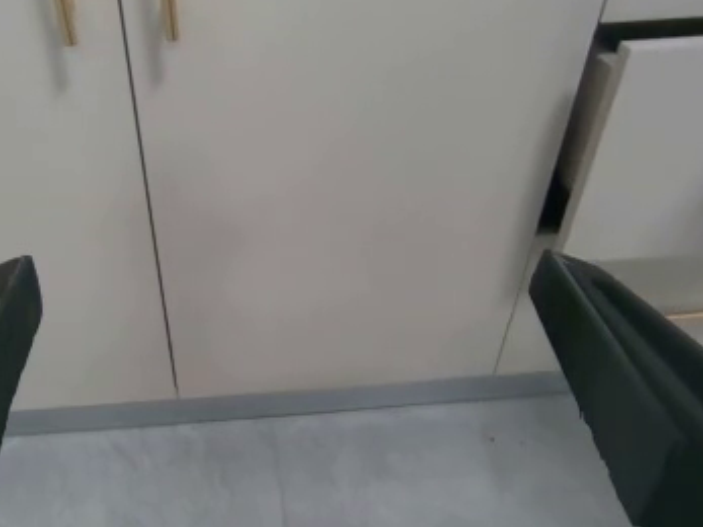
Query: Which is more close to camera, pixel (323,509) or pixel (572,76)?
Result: In the depth comparison of pixel (323,509) and pixel (572,76), the closer one is pixel (572,76).
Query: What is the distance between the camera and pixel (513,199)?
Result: Along the camera's viewing axis, pixel (513,199) is 73.3 cm out.
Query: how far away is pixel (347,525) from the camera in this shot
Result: The picture puts pixel (347,525) at a depth of 83.3 cm.
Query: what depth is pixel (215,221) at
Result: Seen from the camera, pixel (215,221) lies at a depth of 66.6 cm.
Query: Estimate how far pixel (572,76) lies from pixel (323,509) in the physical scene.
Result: Measured point to point, pixel (323,509) and pixel (572,76) are 57.8 cm apart.
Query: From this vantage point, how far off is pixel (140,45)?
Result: Pixel (140,45) appears at a camera distance of 54.1 cm.
